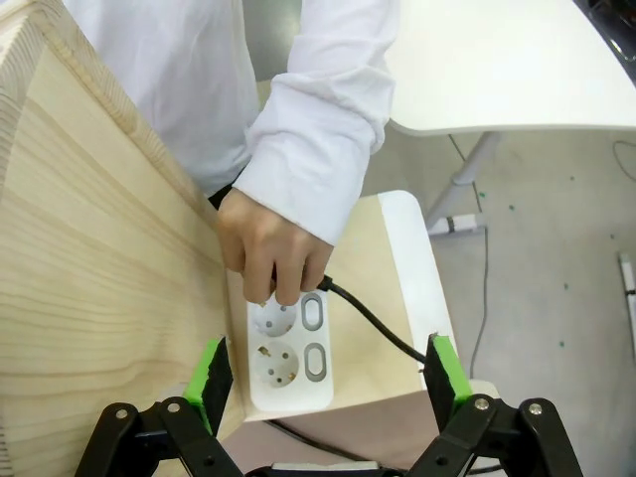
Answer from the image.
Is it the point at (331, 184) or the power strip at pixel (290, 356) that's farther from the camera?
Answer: the power strip at pixel (290, 356)
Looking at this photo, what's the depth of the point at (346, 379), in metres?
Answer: approx. 0.312 metres
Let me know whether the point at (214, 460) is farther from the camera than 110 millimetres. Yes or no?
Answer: no
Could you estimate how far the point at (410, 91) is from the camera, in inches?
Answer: approx. 18.7 inches
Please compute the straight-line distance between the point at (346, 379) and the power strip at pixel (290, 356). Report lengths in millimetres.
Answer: approx. 63 millimetres
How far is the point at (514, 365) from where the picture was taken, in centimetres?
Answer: approx. 119.2 centimetres
